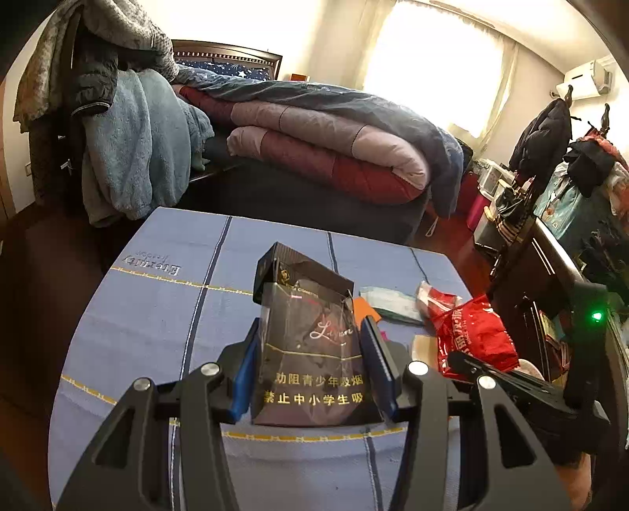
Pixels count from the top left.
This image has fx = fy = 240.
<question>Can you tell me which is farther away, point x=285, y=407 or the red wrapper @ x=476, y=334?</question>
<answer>The red wrapper @ x=476, y=334.</answer>
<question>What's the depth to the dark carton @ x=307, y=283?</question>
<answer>About 0.127 m.</answer>
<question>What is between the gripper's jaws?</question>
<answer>A dark package with Chinese text</answer>
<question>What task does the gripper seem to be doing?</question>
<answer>It seems to be picking up or moving a package on a table.</answer>
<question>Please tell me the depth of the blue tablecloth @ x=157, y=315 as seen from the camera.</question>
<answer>About 0.215 m.</answer>
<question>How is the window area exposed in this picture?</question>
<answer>The window is very bright and washed out.</answer>
